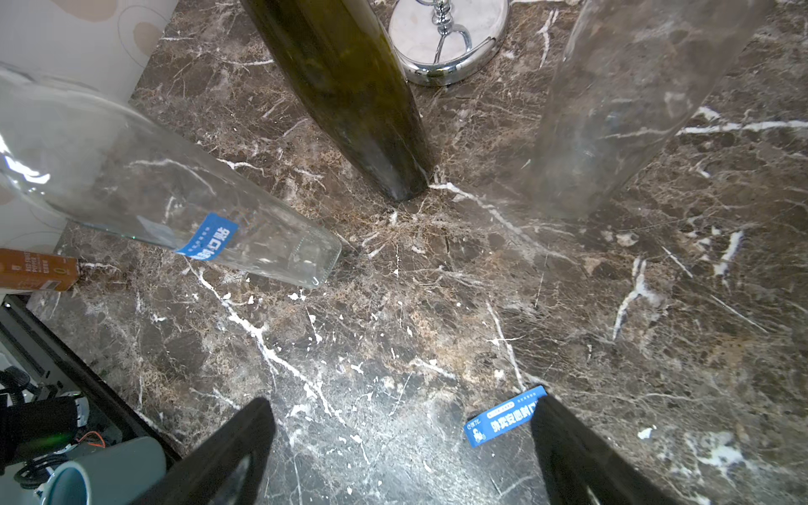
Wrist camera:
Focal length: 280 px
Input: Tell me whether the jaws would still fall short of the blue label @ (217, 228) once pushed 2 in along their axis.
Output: Yep
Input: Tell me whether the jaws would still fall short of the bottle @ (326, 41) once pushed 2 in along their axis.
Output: Yep
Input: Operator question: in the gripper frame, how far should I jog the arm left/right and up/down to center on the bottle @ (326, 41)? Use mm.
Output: To line the gripper up with the bottle @ (326, 41) in its own frame, it should move 41 mm left and 114 mm up.
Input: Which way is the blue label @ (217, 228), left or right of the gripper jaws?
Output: Pretty sure it's left.
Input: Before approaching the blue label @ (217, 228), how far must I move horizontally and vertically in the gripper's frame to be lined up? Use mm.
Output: The gripper should go 117 mm left and 21 mm up.
